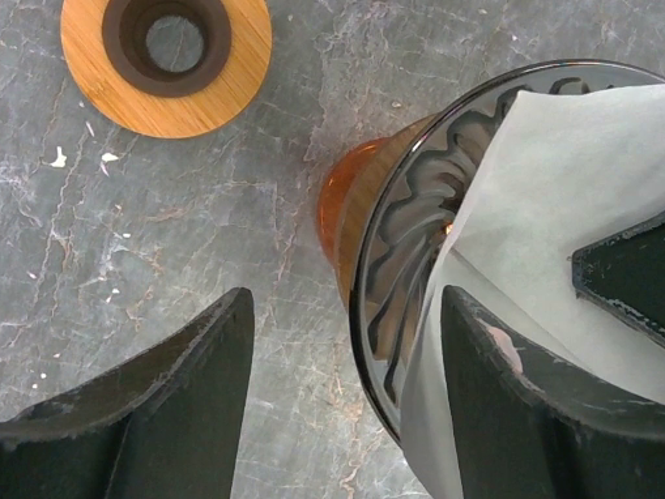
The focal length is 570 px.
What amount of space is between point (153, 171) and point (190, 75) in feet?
0.19

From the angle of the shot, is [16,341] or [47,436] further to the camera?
[16,341]

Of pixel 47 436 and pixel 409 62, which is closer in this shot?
pixel 47 436

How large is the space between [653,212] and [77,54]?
0.838ft

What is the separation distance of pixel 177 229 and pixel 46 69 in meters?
0.10

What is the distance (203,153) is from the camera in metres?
0.31

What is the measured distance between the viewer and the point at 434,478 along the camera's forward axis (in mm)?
136

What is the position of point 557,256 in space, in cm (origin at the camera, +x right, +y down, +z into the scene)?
(6.6, 0.2, 16.3)

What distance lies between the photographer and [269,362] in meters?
0.33

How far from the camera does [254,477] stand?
0.34 meters

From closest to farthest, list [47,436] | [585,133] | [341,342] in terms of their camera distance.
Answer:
[47,436] → [585,133] → [341,342]

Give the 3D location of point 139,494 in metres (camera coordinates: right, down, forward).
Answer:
(-0.024, 0.030, 0.071)

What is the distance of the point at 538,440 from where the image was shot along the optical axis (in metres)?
0.07

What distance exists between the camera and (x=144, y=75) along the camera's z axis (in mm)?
276

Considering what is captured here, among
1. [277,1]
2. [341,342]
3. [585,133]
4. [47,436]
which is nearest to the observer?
[47,436]

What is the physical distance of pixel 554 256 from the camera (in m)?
0.16

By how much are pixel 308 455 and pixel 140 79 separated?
230 mm

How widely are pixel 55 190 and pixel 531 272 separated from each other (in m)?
0.25

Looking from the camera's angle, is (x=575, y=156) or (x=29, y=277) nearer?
(x=575, y=156)

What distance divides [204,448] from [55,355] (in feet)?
0.82

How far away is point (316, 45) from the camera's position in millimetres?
306

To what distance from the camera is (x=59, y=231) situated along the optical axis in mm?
304

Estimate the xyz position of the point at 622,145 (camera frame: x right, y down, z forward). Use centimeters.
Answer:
(7.6, -2.7, 14.4)
